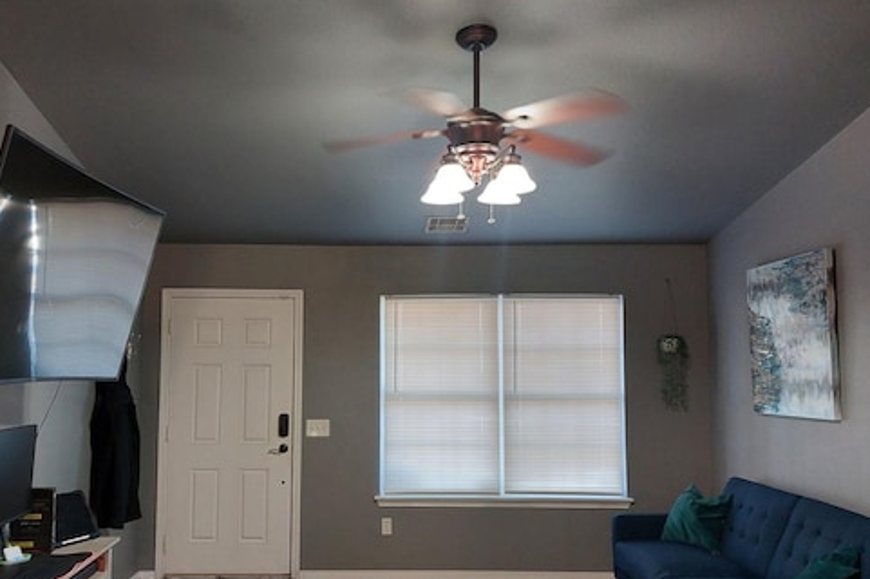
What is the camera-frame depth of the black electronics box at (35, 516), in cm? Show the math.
Edges: (32, 488), (32, 551)
Physical span across the view ≈ 26.2 cm
Apparent span = 551 − 488 = 63 px
Focal length ≈ 690 px
Depth = focal length × physical span / apparent span = 690 × 26.2 / 63 = 287.0 cm
